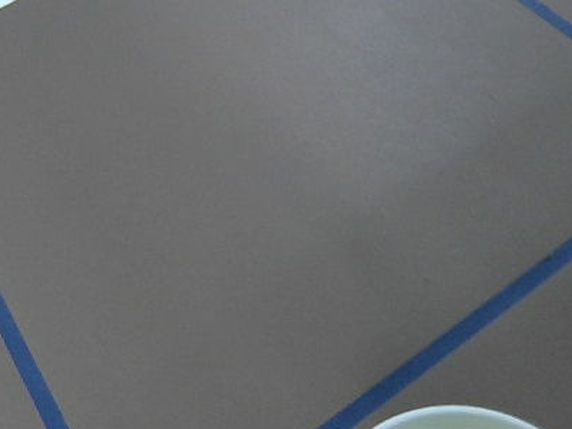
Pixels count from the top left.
Between the spot at pixel [496, 101] and the spot at pixel [320, 297], the one lying at greater depth is the spot at pixel [496, 101].
The distance from the camera to the spot at pixel [303, 30] is 497 mm.
Relative to the camera, the spot at pixel [12, 50] sits at a depth of 507 mm.
